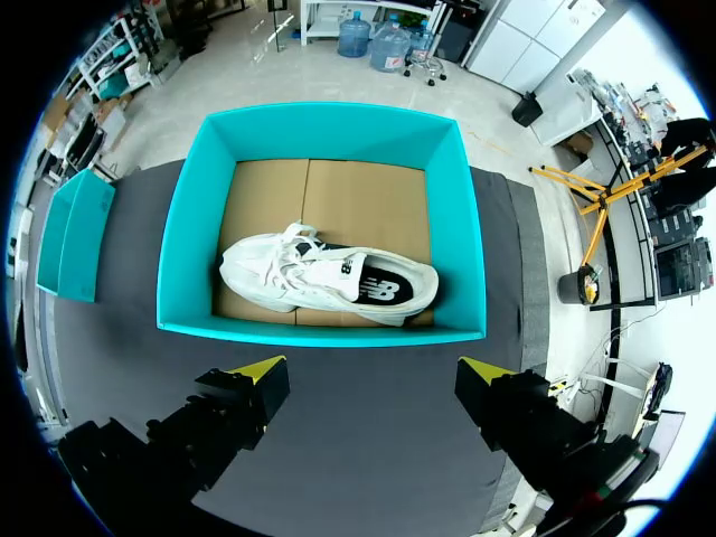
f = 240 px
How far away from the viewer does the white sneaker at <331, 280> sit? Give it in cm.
24.2
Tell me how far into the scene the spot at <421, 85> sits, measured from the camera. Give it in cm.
145.9
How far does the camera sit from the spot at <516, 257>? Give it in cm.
41.5
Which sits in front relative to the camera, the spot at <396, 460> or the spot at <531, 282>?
spot at <396, 460>
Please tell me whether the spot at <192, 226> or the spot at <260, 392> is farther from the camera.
spot at <192, 226>
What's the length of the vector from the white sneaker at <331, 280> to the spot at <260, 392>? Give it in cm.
17.2
